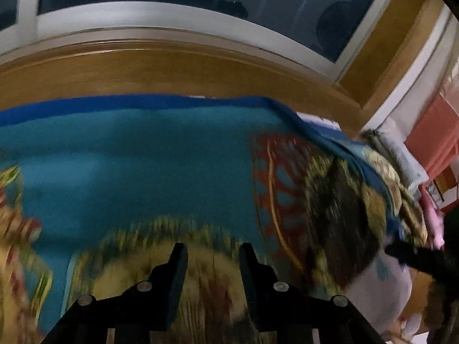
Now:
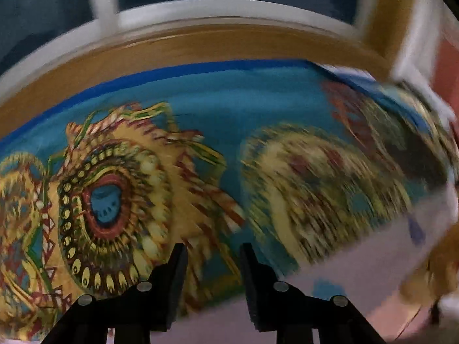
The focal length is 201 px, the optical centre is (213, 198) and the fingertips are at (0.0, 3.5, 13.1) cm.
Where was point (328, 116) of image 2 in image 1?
[245, 201]
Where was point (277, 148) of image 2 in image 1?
[114, 281]
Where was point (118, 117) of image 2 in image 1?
out of view
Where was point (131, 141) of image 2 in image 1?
out of view
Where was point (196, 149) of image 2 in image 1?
[30, 251]
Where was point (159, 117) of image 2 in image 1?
[11, 187]
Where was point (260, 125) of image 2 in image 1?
[119, 223]
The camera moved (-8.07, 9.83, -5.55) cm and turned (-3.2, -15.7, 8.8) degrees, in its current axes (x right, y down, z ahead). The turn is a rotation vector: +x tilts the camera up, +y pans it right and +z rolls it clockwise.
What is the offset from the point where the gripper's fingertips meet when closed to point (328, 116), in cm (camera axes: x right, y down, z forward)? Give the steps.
In image 1: (245, 201)
Lens distortion: too large to triangulate
Depth by eye: about 21.8 cm
Right of the camera: about 15.2 cm
Down from the camera: about -10.8 cm
From the fingertips = (right, down, depth) - fingertips = (15.2, -10.8, 21.8) - (0.0, 3.5, 13.1) = (15.2, -14.3, 8.7) cm
If I closed now, would that point be between the fingertips? no
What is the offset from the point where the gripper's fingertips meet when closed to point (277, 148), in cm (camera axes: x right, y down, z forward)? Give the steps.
In image 1: (114, 281)
Lens distortion: too large to triangulate
Depth by eye: about 18.7 cm
Right of the camera: about 6.3 cm
Down from the camera: about -4.8 cm
From the fingertips = (right, down, depth) - fingertips = (6.3, -4.8, 18.7) - (0.0, 3.5, 13.1) = (6.3, -8.3, 5.6) cm
If I closed now, would that point be between the fingertips? no
